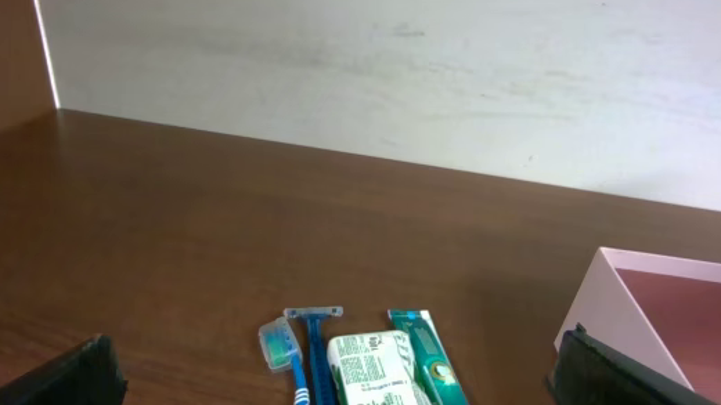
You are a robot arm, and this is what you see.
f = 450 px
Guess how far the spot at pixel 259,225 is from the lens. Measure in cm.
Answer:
46.0
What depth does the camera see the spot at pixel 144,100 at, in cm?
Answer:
65.7
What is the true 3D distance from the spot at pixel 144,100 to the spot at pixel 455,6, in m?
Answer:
0.461
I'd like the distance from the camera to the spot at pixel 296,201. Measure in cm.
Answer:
51.1
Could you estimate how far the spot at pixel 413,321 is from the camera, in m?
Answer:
0.353
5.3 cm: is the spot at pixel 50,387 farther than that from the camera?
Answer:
yes
